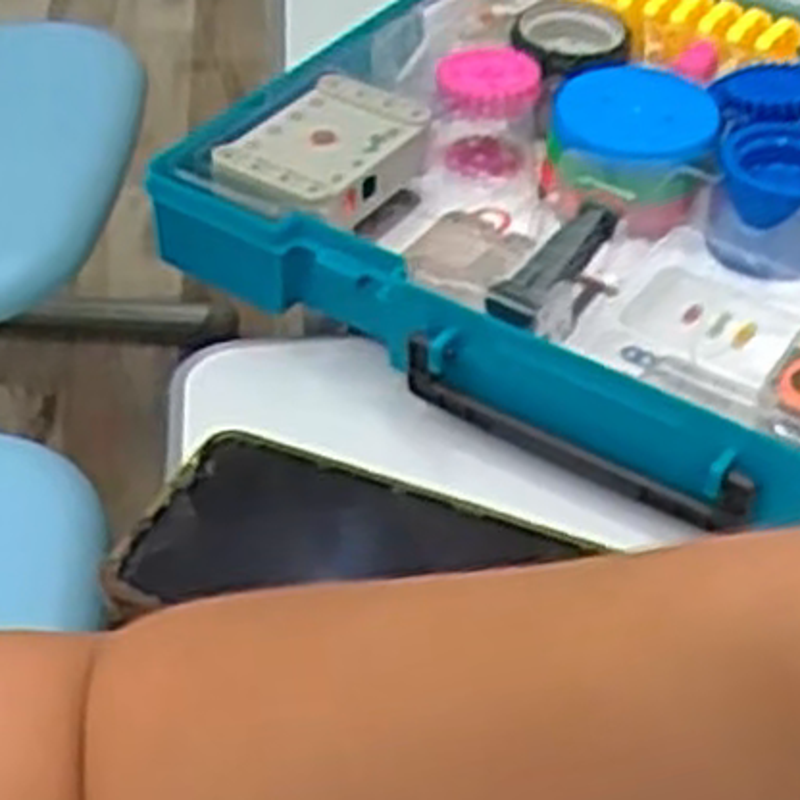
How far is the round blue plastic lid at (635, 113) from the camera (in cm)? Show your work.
Endpoints: (551, 107), (721, 120)
Physical size ≈ 6.5 cm
Apparent size = √((721 - 551)² + (120 - 107)²) = 170 px
Focal length ≈ 1420 px
Distance from the camera = focal length · physical size / apparent size = 1420 · 6.5 / 170 = 54.3 cm
